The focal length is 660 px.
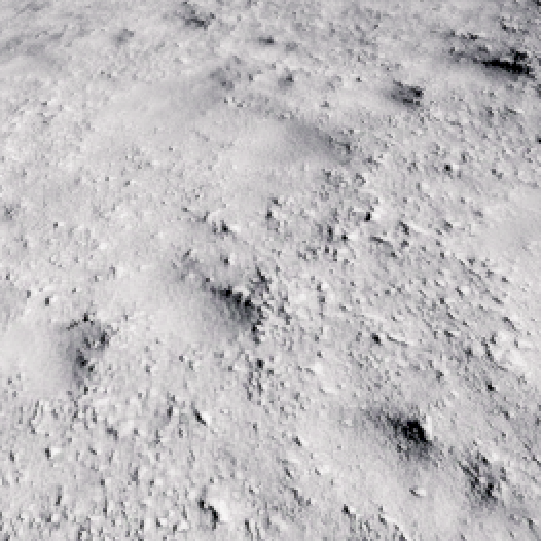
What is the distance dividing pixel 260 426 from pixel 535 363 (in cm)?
160

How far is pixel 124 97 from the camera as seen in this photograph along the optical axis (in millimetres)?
7139

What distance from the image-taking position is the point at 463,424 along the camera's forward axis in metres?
3.77

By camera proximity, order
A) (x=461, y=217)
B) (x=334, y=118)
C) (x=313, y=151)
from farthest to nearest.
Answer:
(x=334, y=118), (x=313, y=151), (x=461, y=217)

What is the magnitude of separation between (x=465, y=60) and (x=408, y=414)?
4596 millimetres

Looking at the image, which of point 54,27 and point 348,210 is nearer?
point 348,210

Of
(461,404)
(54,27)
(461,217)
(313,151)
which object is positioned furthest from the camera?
(54,27)

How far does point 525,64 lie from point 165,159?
3.65 metres

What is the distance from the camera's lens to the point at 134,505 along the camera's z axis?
11.3 ft

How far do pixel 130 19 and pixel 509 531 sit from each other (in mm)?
8458

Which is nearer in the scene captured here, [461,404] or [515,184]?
[461,404]

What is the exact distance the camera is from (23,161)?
6.26 m

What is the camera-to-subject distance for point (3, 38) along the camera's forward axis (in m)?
9.67

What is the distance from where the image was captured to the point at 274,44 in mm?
8085

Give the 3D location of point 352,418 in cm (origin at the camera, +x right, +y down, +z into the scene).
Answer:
(42, 81, 381)

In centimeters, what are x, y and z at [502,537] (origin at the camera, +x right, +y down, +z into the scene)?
(103, 122, 333)

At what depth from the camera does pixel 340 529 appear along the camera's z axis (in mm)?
3342

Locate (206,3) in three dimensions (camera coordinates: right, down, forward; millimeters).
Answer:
(-993, -4050, 9710)

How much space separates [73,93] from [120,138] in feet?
4.71

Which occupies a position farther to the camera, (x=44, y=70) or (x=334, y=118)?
(x=44, y=70)

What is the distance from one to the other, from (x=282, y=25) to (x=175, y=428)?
6383 mm

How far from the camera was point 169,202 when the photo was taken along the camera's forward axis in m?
5.52

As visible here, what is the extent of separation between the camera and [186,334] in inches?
172
